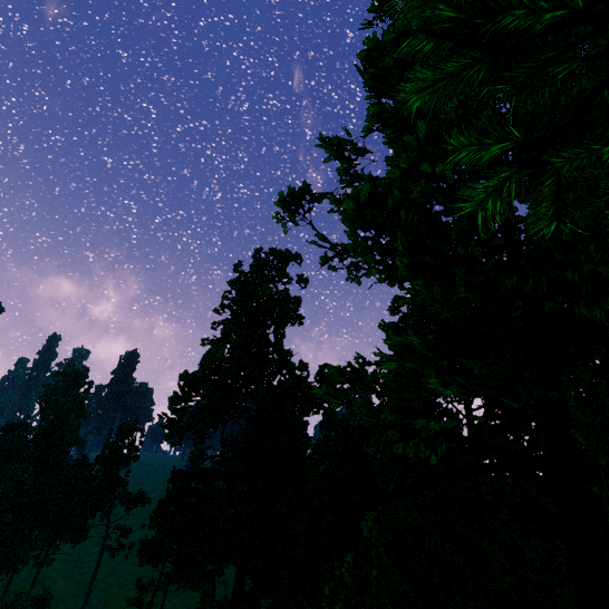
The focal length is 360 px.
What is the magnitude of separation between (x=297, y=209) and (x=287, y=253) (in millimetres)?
41195

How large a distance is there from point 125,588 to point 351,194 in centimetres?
8587

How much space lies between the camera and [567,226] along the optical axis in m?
1.76

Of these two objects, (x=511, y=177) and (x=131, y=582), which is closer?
(x=511, y=177)

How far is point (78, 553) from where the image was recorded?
80.4 metres

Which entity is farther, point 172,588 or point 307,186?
point 172,588

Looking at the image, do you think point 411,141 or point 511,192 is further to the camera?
point 411,141

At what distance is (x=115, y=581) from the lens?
234ft

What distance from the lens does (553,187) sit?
70.8 inches

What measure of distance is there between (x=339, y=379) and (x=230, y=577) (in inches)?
3415

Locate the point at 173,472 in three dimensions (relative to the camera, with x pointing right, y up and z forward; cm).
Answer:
(-2210, -2820, 6190)

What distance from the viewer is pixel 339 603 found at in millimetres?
11383

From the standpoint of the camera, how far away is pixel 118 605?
6401 cm

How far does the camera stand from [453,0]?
174 cm

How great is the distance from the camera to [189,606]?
6545 cm

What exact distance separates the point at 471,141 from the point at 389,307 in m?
17.9

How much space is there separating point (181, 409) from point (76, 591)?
6220 centimetres

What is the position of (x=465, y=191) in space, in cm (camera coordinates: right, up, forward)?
(95, 67, 207)

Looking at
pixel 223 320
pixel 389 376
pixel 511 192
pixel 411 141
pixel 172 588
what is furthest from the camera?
pixel 172 588

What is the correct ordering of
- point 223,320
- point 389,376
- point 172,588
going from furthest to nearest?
point 172,588
point 223,320
point 389,376

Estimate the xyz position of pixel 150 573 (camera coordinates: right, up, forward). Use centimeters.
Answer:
(-3066, -5336, 7371)

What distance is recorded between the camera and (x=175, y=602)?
216 ft
